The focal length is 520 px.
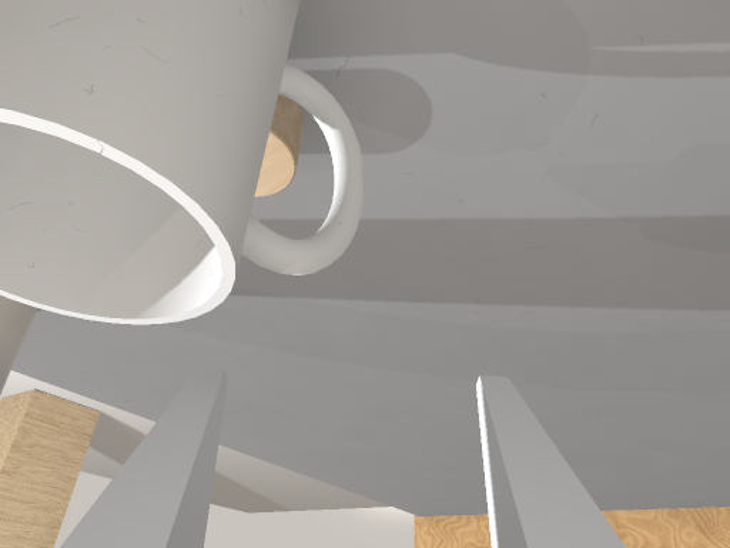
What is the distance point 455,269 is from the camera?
308 millimetres

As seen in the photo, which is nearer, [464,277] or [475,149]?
[475,149]

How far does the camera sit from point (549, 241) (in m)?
0.28

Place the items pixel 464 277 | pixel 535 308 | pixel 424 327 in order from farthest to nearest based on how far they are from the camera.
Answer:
pixel 424 327
pixel 535 308
pixel 464 277

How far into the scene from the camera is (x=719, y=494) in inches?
29.21

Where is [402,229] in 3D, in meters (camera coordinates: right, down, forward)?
(0.020, -0.024, 0.279)

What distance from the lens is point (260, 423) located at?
590 mm

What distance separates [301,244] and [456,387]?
35.4cm

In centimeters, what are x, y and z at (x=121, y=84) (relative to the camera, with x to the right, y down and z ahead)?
(-4.2, -3.3, 9.0)

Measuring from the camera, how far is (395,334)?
384 millimetres

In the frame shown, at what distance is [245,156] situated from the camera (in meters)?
0.12

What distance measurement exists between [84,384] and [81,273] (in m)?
0.44

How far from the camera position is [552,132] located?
0.717 ft

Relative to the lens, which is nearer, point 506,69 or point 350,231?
point 350,231

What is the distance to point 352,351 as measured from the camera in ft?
1.36

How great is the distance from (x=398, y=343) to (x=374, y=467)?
15.84 inches

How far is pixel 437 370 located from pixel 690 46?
0.993ft
